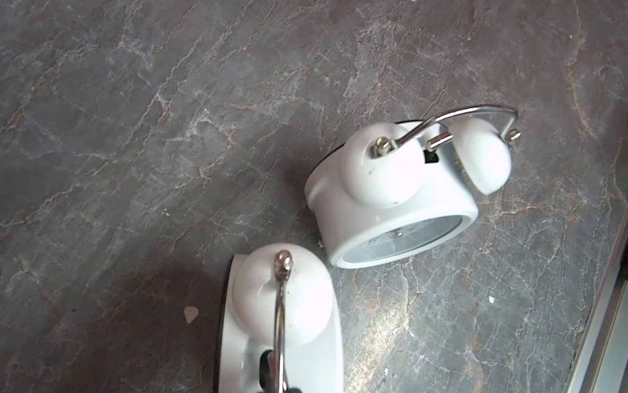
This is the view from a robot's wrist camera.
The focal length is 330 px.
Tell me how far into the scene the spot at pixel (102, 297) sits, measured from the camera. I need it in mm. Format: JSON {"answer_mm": 169}
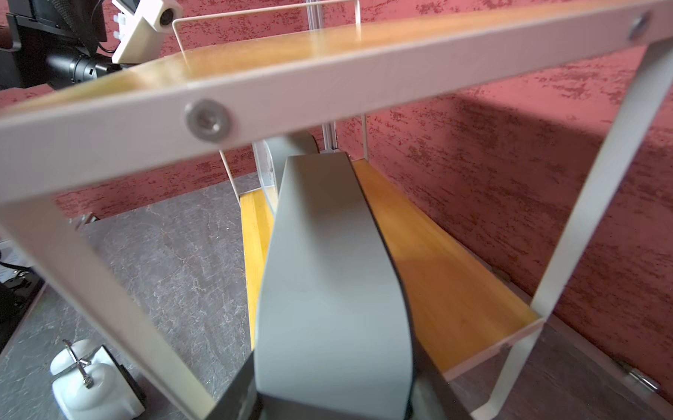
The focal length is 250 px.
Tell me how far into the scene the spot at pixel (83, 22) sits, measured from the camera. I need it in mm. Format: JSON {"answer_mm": 273}
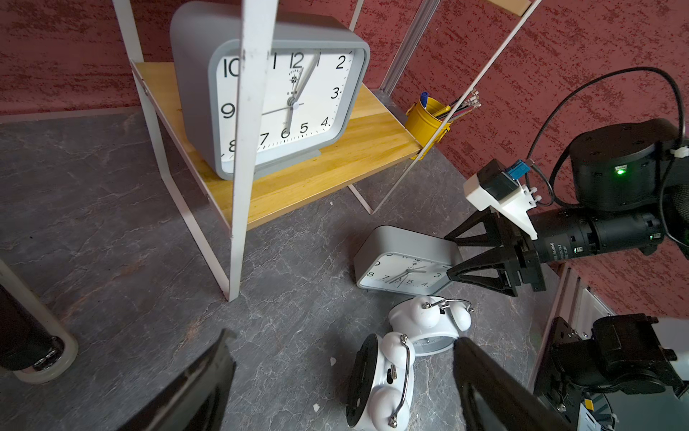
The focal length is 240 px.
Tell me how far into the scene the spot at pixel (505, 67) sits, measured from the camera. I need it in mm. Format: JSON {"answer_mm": 619}
